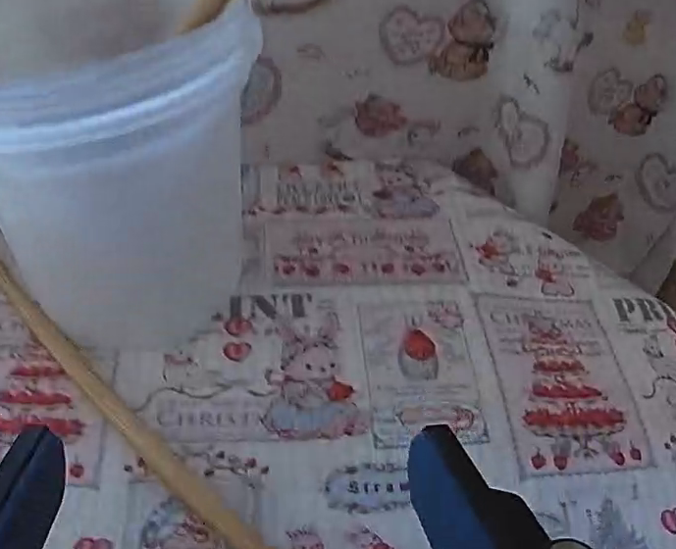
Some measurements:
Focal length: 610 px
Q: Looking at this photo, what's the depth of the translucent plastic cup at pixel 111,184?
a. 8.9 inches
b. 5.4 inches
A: b.
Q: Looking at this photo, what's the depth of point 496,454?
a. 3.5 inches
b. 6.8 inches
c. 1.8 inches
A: b.
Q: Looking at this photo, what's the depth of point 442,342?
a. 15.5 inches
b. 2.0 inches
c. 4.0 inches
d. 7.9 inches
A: d.
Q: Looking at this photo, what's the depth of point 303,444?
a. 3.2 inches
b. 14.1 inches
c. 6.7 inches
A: c.
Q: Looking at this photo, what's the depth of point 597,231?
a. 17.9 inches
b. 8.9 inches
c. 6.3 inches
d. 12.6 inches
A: d.
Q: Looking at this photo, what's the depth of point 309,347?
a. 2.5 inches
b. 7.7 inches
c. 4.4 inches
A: b.
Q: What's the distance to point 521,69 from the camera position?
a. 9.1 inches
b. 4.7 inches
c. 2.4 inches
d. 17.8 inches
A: a.
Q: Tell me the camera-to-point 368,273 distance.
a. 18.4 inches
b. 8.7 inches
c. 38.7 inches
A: b.
